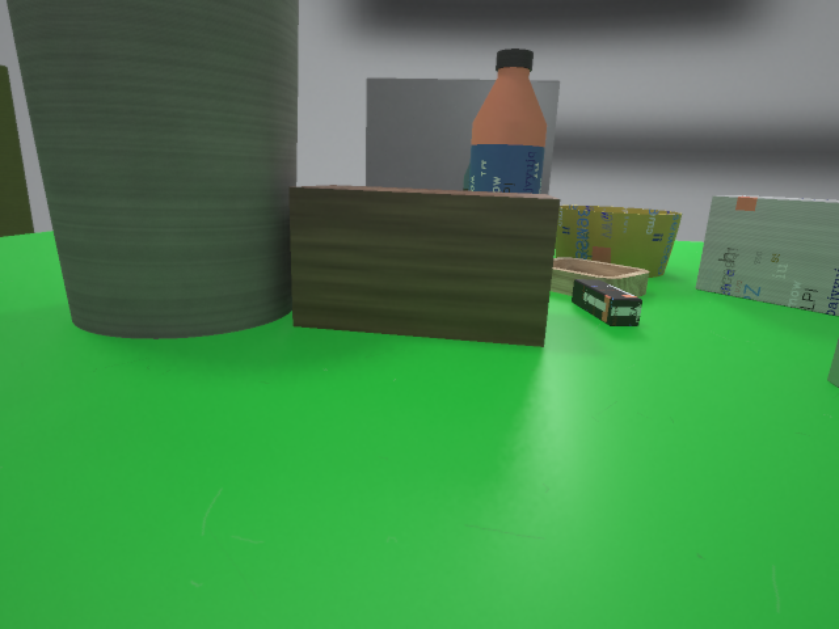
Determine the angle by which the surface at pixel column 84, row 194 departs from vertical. Approx. 2 deg.
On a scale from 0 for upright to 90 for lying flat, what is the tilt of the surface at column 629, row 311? Approx. 0 deg.
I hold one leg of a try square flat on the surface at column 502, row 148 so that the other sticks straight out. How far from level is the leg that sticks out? Approx. 0 deg.
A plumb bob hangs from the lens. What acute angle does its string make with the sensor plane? Approx. 15 deg.
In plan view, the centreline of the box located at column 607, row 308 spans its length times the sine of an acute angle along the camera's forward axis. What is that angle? Approx. 84 deg.
